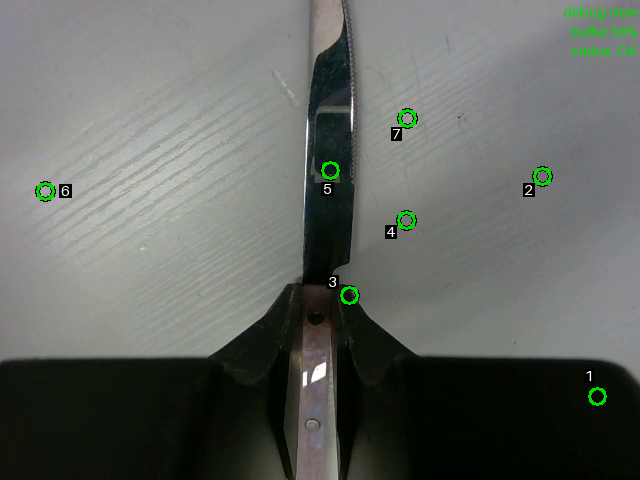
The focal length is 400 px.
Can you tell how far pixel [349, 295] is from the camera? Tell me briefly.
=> Seen from the camera, pixel [349, 295] lies at a depth of 12.8 centimetres.
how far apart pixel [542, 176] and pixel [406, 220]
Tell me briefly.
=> A straight line from pixel [542, 176] to pixel [406, 220] would be 4.9 centimetres long.
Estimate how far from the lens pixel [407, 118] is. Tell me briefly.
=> Pixel [407, 118] appears at a camera distance of 13.4 centimetres.
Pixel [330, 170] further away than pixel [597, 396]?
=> Yes
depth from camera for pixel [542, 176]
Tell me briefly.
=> The estimated depth of pixel [542, 176] from the camera is 13.7 centimetres.
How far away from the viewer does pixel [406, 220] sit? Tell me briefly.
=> The camera sees pixel [406, 220] at a depth of 14.2 centimetres.
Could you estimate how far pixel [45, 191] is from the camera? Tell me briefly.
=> The z-distance from the camera to pixel [45, 191] is 14.5 centimetres.
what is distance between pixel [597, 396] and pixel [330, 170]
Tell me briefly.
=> The vector from pixel [597, 396] to pixel [330, 170] has a length of 11.2 centimetres.
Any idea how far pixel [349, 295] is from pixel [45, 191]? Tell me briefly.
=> From pixel [349, 295] to pixel [45, 191] it is 11.8 centimetres.
